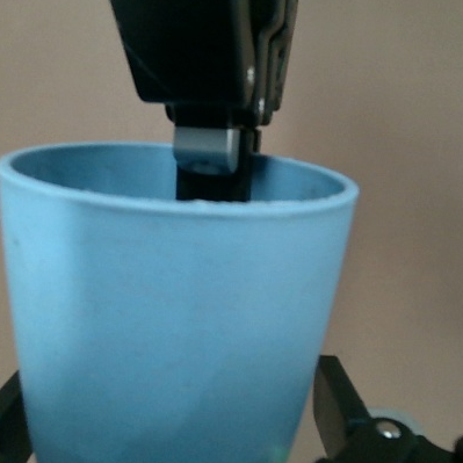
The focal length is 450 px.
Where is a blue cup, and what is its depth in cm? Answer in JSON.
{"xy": [171, 318], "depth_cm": 9.1}
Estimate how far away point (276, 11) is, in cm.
11.8
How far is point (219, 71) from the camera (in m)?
0.103
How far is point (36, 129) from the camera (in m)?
0.609
